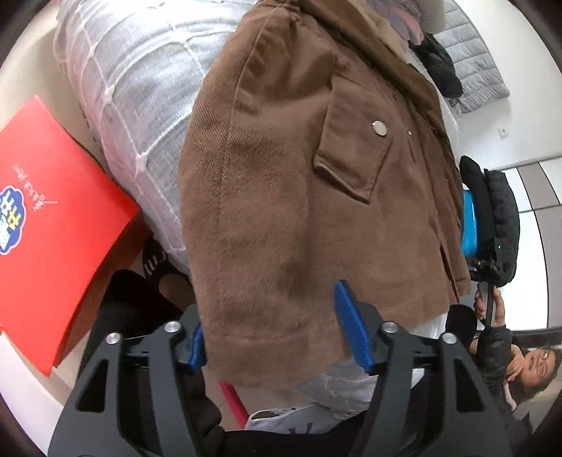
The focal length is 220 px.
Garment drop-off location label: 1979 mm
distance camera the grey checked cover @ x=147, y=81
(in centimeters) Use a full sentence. The camera is separated from the grey checked cover @ x=147, y=81 by 8.7 centimetres.
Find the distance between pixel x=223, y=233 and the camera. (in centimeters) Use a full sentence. From where the picture was taken, pixel x=223, y=233 is about 8.2 centimetres away.
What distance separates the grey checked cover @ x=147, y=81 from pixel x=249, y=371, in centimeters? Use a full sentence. Going straight from the grey checked cover @ x=147, y=81 to pixel x=249, y=371 covers 16.5 centimetres.
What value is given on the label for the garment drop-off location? The garment drop-off location label gives a value of 1979 mm.
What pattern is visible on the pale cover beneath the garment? A checked pattern of crossing lines
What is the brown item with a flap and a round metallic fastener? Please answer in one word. Jacket
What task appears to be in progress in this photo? A garment appears to be being handled or folded on a bed.
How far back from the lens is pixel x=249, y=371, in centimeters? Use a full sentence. From the viewpoint of this photo, pixel x=249, y=371 is 8.0 centimetres away.
